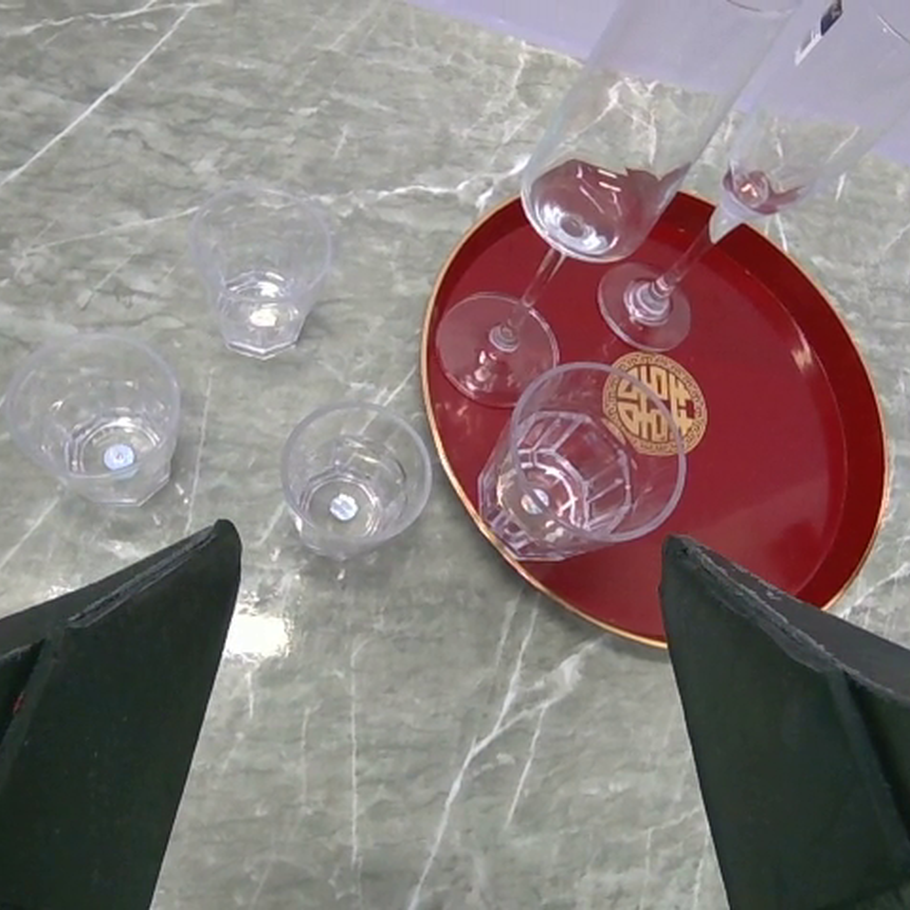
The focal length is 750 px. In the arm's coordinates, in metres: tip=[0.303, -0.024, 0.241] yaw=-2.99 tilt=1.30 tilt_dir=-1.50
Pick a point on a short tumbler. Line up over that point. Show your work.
Short tumbler: at (264, 272)
Where the gripper would land: (325, 678)
Offset right in the image ~ -0.056 m
Offset up in the image ~ 0.214 m
Image right, in the arm's axes = (cos(yaw), sin(yaw)) = (cos(-2.99), sin(-2.99)) = (-0.989, -0.151)
Image up, in the arm's axes = (-sin(yaw), cos(yaw)) = (0.151, -0.989)
Move = offset right * image right + offset up * image up = -0.056 * (-0.989, -0.151) + 0.214 * (0.151, -0.989) = (0.088, -0.203) m
New position = tip + move = (0.303, -0.024) + (0.088, -0.203) = (0.391, -0.227) m
Length of the move = sqrt(0.088**2 + (-0.203)**2) = 0.221 m
Lined up to begin with (within 0.02 m)? 0.221 >= 0.02, so no
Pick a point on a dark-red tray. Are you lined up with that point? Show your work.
Dark-red tray: at (780, 476)
Where the gripper would land: (325, 678)
Offset right in the image ~ 0.266 m
Offset up in the image ~ 0.134 m
Image right, in the arm's axes = (cos(yaw), sin(yaw)) = (cos(-2.99), sin(-2.99)) = (-0.989, -0.151)
Image up, in the arm's axes = (-sin(yaw), cos(yaw)) = (0.151, -0.989)
Move = offset right * image right + offset up * image up = 0.266 * (-0.989, -0.151) + 0.134 * (0.151, -0.989) = (-0.243, -0.173) m
New position = tip + move = (0.303, -0.024) + (-0.243, -0.173) = (0.060, -0.197) m
Length of the move = sqrt((-0.243)**2 + (-0.173)**2) = 0.298 m
Lined up (within 0.02 m)? 0.298 >= 0.02, so no
